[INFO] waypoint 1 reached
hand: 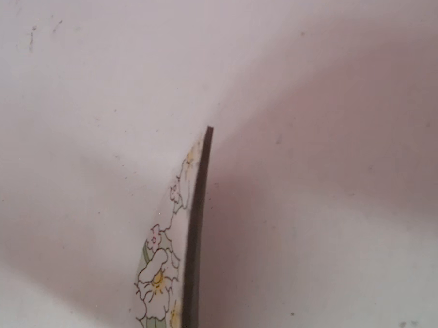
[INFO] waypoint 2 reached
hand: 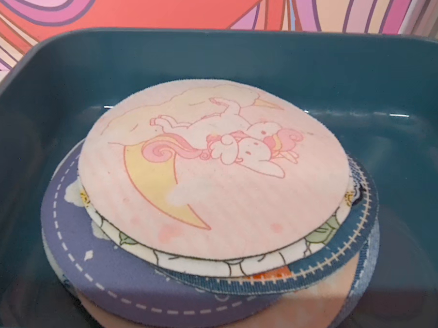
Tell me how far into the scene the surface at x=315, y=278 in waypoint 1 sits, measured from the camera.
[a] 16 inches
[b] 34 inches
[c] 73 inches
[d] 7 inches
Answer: d
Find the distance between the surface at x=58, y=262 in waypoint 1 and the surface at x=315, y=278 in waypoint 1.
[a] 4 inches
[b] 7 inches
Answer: b
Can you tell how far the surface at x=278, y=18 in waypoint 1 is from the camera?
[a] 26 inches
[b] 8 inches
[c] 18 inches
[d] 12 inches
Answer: b
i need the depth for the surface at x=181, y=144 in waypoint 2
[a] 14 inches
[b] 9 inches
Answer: b
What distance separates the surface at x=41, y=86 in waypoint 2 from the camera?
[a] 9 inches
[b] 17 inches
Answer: a
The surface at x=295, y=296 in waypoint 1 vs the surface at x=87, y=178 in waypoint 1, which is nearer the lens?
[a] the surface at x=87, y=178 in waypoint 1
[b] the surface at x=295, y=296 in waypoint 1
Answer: b
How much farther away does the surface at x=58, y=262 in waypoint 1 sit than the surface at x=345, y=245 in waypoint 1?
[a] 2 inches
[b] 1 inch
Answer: a
